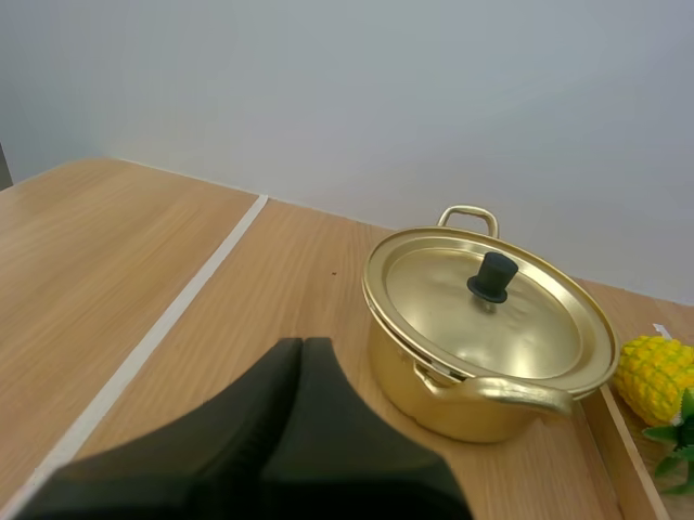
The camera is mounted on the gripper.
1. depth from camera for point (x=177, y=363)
274 millimetres or so.
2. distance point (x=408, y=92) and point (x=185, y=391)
Estimated: 333 millimetres.
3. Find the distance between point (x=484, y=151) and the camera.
Somewhere near 435 millimetres.
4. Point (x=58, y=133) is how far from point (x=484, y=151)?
My estimate is 492 millimetres.
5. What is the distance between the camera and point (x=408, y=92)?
Approximately 417 millimetres.
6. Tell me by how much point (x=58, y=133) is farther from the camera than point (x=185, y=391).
Just about 238 millimetres.
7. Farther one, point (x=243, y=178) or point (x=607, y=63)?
That's point (x=243, y=178).
